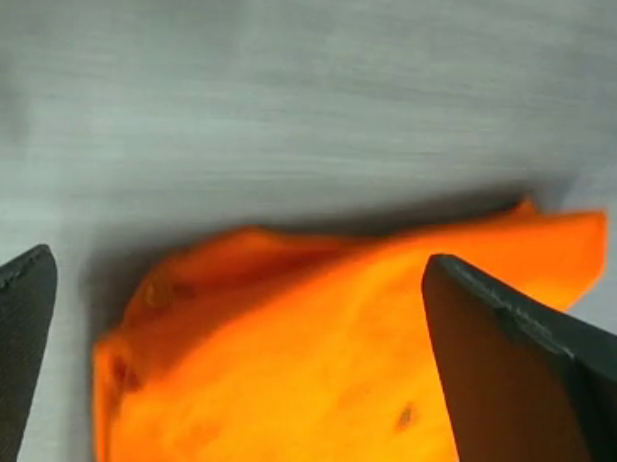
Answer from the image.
The depth of the point at (x=104, y=184) is 18.5 centimetres.
The camera sees the point at (x=47, y=96) at a depth of 15.7 centimetres.
The point at (x=523, y=76) has a depth from the camera of 23.7 centimetres.
